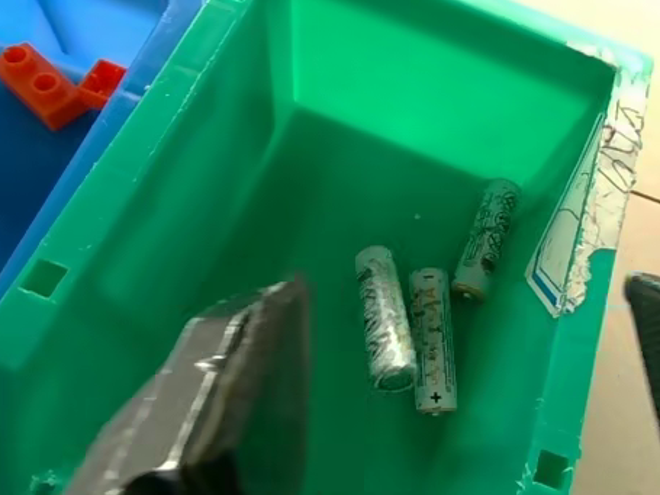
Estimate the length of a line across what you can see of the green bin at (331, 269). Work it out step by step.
Actual size ≈ 13.0 cm
Endpoints: (58, 217), (600, 322)
Size in pixels = sqrt((600 - 58)^2 + (322 - 217)^2) = 552 px
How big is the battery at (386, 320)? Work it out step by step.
Actual size ≈ 5.1 cm
Endpoints: (376, 245), (396, 391)
Size in pixels = sqrt((396 - 376)^2 + (391 - 245)^2) = 147 px
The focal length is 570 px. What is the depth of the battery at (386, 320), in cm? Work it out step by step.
Distance from the camera = focal length * actual size / size in pixels = 570 * 5.1 / 147 = 19.8 cm
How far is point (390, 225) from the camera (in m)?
0.23
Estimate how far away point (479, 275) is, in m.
0.21
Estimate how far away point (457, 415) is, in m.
0.19
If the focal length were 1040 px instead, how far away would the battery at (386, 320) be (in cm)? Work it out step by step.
Distance from the camera = focal length * actual size / size in pixels = 1040 * 5.1 / 147 = 36.1 cm
